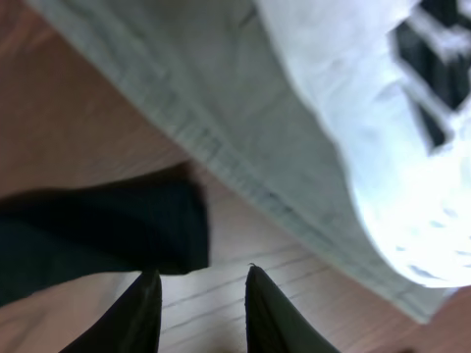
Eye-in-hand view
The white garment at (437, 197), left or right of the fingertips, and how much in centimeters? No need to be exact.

17 cm right.

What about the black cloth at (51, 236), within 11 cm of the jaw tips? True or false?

False.

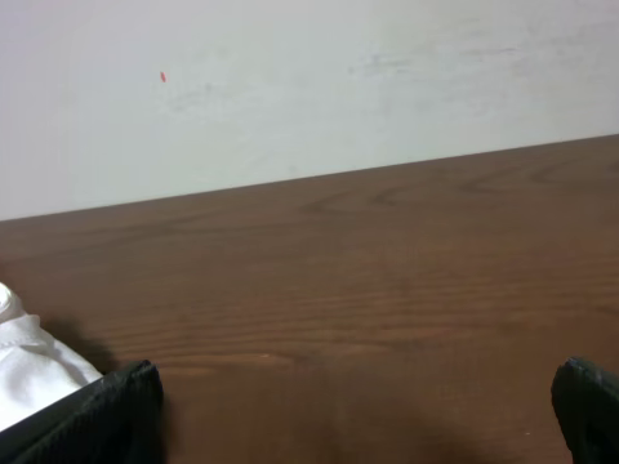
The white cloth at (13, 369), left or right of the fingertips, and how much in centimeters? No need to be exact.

18 cm left.

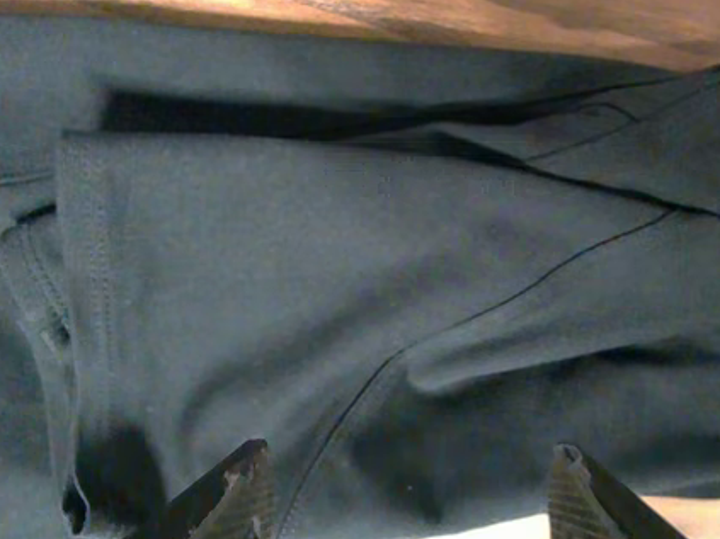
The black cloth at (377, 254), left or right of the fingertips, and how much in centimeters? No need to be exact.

1 cm left.

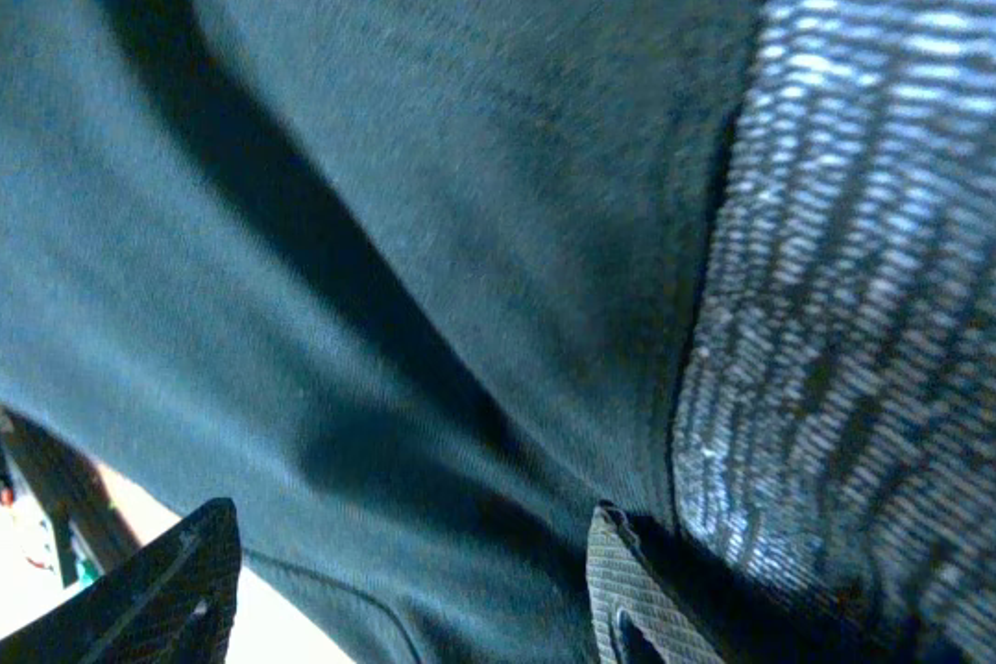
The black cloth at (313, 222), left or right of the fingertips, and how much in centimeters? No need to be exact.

2 cm left.

